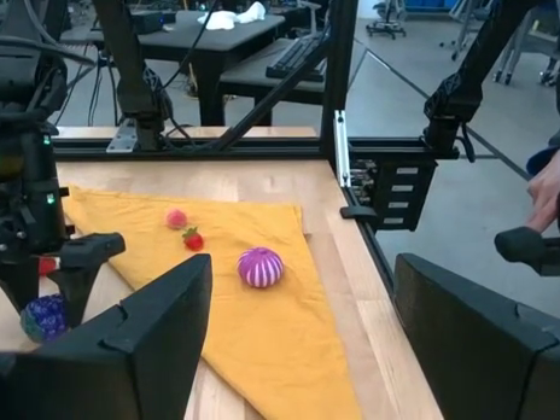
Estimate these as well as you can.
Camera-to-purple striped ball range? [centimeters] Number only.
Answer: 47.3
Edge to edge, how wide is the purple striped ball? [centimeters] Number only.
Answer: 5.5
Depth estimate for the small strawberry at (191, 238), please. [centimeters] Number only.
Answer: 54.5
